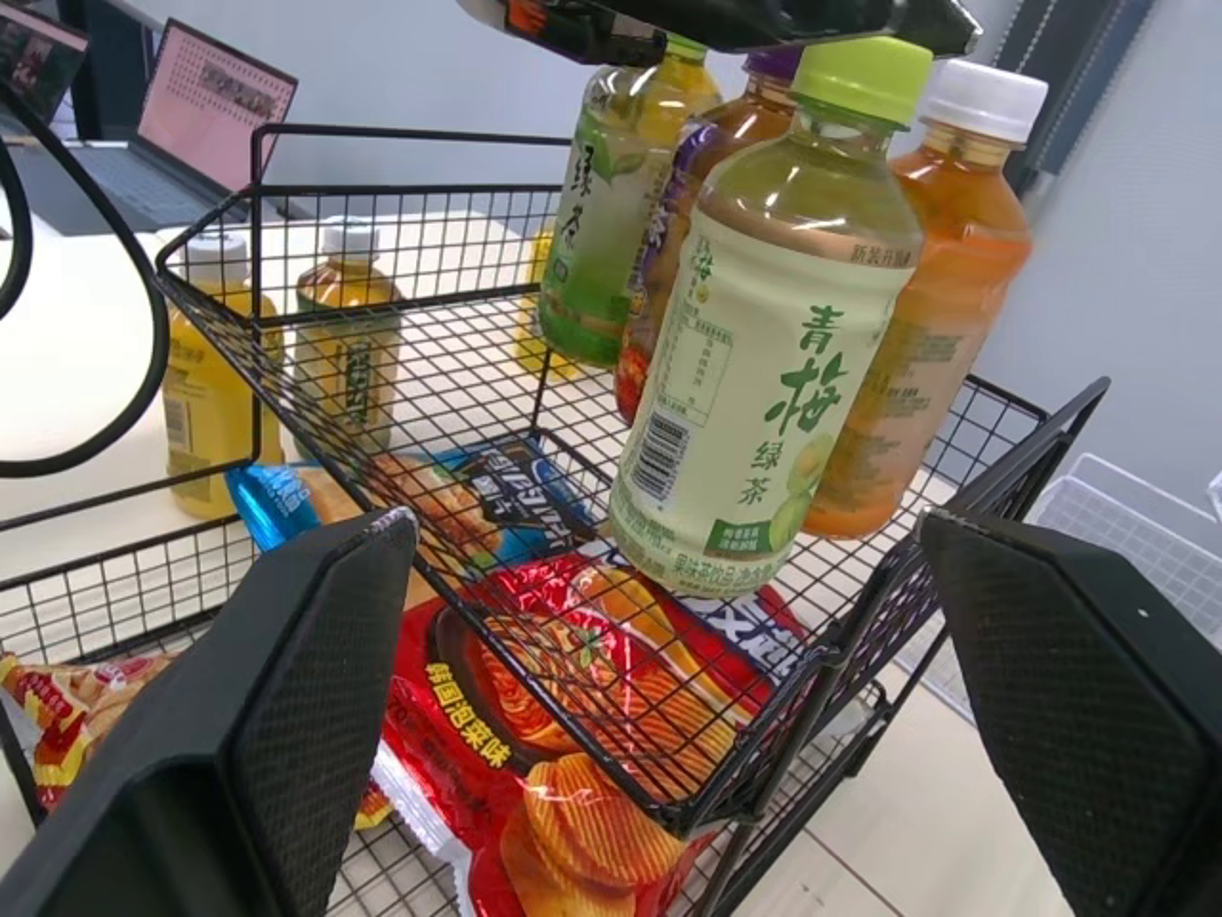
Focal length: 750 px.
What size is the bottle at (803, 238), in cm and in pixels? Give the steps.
Actual size ≈ 14.9 cm
Opposite edges: (654, 578), (891, 39)
Size in the image = √((891 − 654)² + (578 − 39)²) = 589 px
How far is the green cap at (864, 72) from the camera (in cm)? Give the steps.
Actual size ≈ 2.8 cm
Opposite edges: (803, 57), (923, 88)
Size in the image = √((923 − 803)² + (88 − 57)²) = 124 px
Distance from the camera = focal length × actual size / size in the image = 750 × 2.8 / 124 = 16.9 cm
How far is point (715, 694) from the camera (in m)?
0.283
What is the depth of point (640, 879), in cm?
24.4
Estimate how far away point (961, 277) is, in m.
0.205
